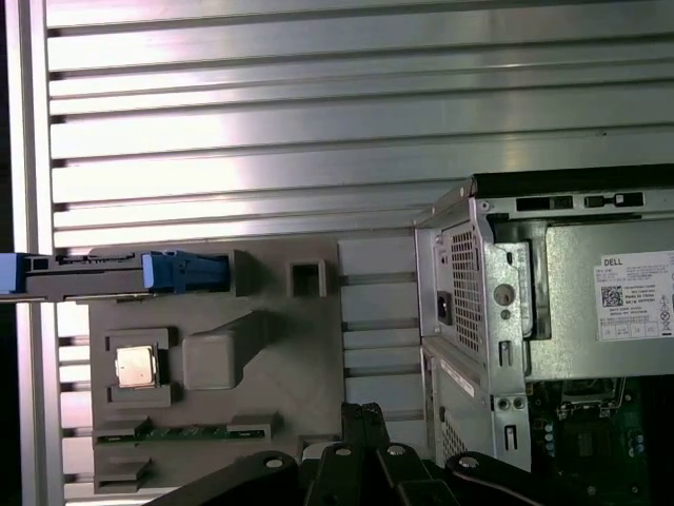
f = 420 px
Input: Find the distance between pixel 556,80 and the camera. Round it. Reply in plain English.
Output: Maybe 36 centimeters.
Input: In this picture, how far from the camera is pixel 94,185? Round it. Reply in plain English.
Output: Looks like 37 centimeters.
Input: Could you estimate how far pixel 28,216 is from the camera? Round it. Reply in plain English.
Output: The depth is 37 centimeters.
